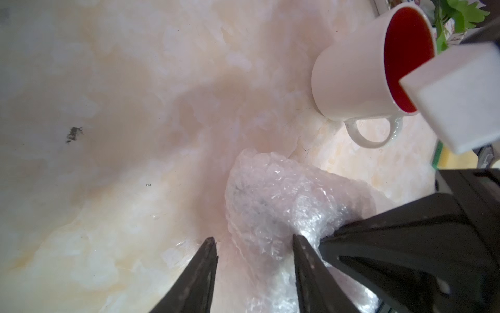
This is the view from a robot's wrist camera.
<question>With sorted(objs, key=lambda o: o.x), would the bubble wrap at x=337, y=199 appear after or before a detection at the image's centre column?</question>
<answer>after</answer>
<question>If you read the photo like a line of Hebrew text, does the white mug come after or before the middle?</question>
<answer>before</answer>
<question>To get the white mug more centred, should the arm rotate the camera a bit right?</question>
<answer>yes</answer>
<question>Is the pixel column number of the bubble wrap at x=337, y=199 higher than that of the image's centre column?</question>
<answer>yes</answer>
